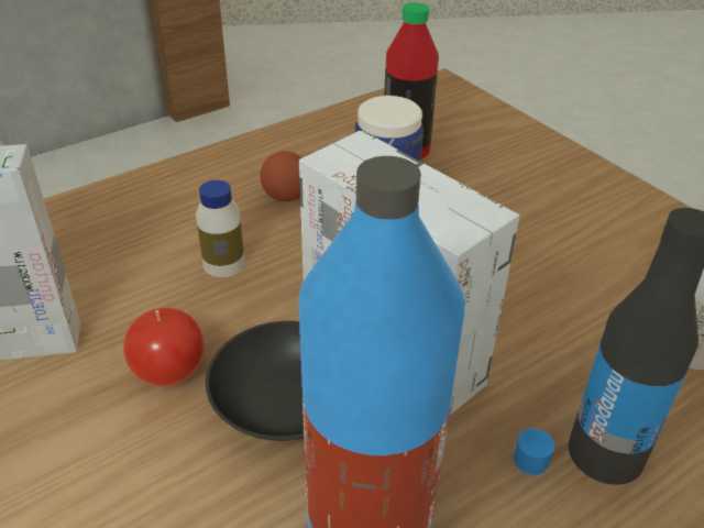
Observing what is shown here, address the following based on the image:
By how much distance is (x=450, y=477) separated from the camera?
588 millimetres

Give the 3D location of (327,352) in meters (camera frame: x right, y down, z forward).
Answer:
(-0.012, 0.044, 0.380)

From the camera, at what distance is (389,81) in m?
0.88

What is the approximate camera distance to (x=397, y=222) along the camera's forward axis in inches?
13.84

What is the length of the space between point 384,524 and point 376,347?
15.3 cm

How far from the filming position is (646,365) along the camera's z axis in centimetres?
50.2

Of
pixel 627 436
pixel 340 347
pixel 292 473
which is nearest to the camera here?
pixel 340 347

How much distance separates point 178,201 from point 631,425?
1.788ft

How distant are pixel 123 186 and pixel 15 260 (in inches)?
11.46

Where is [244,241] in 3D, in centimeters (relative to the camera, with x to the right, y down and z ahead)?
(-11.5, -2.4, 81.0)

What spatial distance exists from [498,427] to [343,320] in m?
0.31

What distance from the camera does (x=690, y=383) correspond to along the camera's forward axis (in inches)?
26.23

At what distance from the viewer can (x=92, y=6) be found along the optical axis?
243.1cm

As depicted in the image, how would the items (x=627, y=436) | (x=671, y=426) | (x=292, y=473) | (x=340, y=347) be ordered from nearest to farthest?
(x=340, y=347), (x=627, y=436), (x=292, y=473), (x=671, y=426)

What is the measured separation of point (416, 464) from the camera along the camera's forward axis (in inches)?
17.07

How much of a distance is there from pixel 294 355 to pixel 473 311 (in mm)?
183

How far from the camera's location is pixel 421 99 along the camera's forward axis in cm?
88.5

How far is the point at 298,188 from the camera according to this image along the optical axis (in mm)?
839

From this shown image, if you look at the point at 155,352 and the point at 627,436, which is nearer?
the point at 627,436

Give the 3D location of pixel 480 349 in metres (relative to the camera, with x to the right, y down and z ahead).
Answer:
(0.103, 0.069, 0.611)

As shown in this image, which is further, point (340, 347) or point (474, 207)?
point (474, 207)

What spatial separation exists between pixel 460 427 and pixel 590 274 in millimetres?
250
